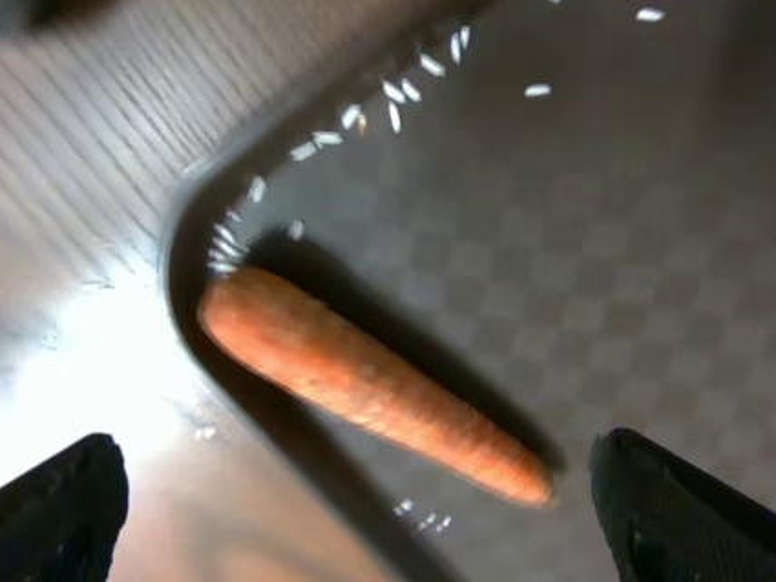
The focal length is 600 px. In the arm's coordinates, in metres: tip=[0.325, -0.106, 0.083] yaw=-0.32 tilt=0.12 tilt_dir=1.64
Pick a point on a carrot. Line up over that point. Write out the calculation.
Carrot: at (278, 329)
Going straight down, the gripper lands at: (364, 262)
Offset right in the picture ≈ -0.024 m
Offset up in the picture ≈ -0.014 m
Picture right, in the arm's axes = (cos(yaw), sin(yaw)) = (cos(-0.32), sin(-0.32)) = (0.949, -0.315)
Picture up, in the arm's axes = (-sin(yaw), cos(yaw)) = (0.315, 0.949)
Move = offset right × picture right + offset up × picture up = -0.024 × (0.949, -0.315) + (-0.014) × (0.315, 0.949) = (-0.027, -0.006) m
Target = tip + move = (0.325, -0.106) + (-0.027, -0.006) = (0.298, -0.112) m
Length of the move = √((-0.027)² + (-0.006)²) = 0.028 m
Lined up before the move (within 0.02 m)? 0.028 ≥ 0.02, so no
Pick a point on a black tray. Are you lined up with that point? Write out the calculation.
Black tray: at (630, 247)
Going straight down, the gripper lands at: (364, 262)
Offset right in the picture ≈ 0.079 m
Offset up in the picture ≈ 0.007 m
Picture right, in the arm's axes = (cos(yaw), sin(yaw)) = (cos(-0.32), sin(-0.32)) = (0.949, -0.315)
Picture up, in the arm's axes = (-sin(yaw), cos(yaw)) = (0.315, 0.949)
Move = offset right × picture right + offset up × picture up = 0.079 × (0.949, -0.315) + 0.007 × (0.315, 0.949) = (0.077, -0.018) m
Target = tip + move = (0.325, -0.106) + (0.077, -0.018) = (0.402, -0.124) m
Length of the move = √(0.077² + (-0.018)²) = 0.079 m
Lined up (within 0.02 m)? 0.079 ≥ 0.02, so no
